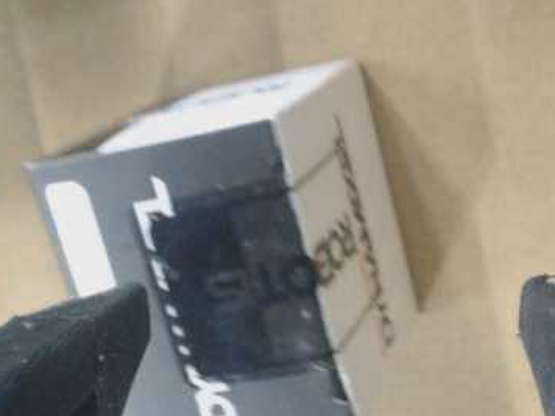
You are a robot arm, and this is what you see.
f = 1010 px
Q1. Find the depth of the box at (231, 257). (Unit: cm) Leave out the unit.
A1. 16.7

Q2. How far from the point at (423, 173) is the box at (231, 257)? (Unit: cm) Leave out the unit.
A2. 5.7

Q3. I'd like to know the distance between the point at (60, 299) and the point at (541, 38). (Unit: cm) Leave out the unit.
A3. 12.8

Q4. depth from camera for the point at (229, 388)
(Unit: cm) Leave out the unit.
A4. 17.4

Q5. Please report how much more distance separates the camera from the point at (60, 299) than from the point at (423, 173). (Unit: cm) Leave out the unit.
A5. 4.0

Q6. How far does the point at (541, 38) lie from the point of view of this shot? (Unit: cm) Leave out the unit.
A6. 19.2

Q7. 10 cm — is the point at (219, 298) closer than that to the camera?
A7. No

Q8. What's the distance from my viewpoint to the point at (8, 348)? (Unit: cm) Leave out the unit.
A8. 11.7

